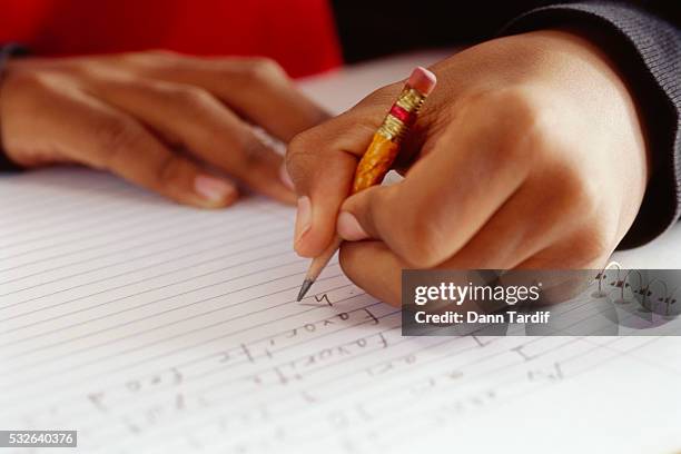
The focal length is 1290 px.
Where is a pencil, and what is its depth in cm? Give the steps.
Pixel: (380, 154)
Endpoints: (299, 298), (426, 69)
Span in pixels = √((426 - 299)² + (298 - 69)²) = 262 px
Actual span ≈ 7.0 cm
Distance = focal length · actual span / span in pixels = 1290 · 7.0 / 262 = 34.5 cm
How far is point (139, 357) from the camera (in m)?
0.34
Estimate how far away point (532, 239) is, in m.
0.34
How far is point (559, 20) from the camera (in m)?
0.40
